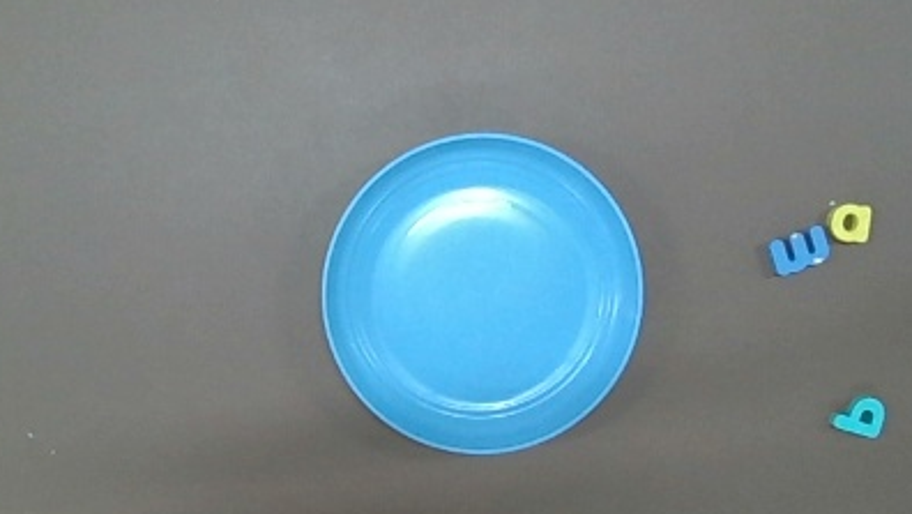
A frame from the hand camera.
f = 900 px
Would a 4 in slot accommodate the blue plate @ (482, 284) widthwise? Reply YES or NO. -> NO
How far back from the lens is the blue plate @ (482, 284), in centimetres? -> The blue plate @ (482, 284) sits about 56.4 cm away.
